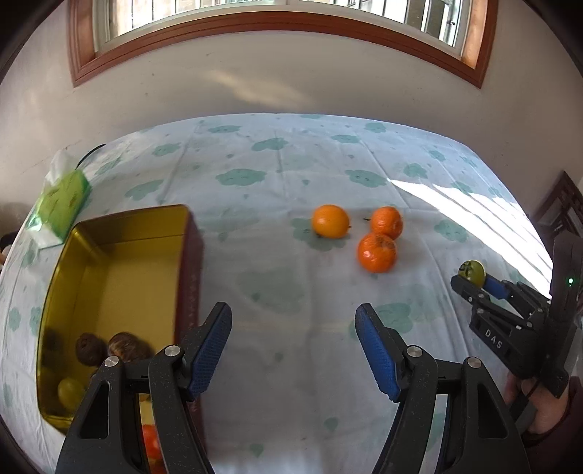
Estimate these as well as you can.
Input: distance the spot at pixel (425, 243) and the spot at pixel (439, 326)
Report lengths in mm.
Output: Roughly 110mm in a straight line.
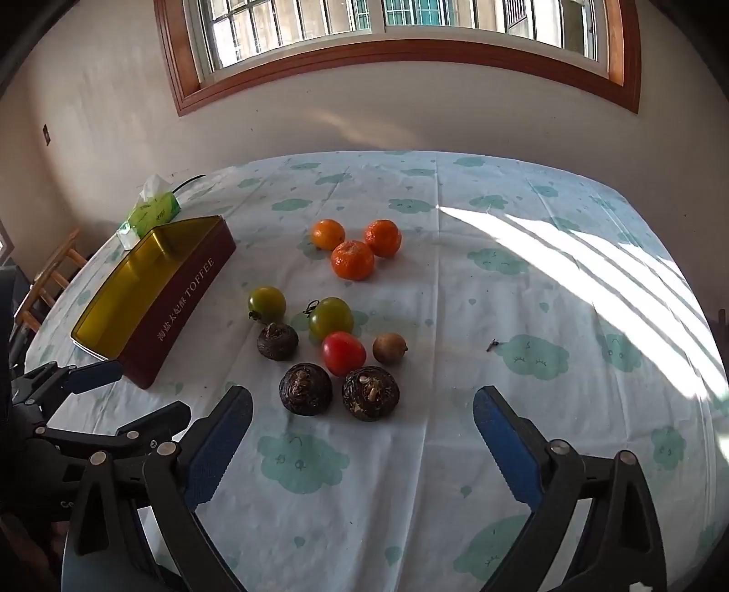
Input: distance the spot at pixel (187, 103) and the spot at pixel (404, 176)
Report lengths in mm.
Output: Roughly 918mm in a straight line.
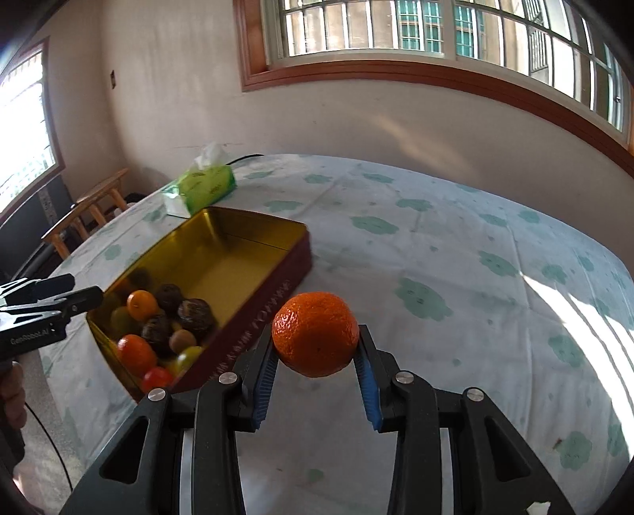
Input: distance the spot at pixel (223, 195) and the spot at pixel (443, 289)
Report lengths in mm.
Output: Roughly 421mm in a straight line.
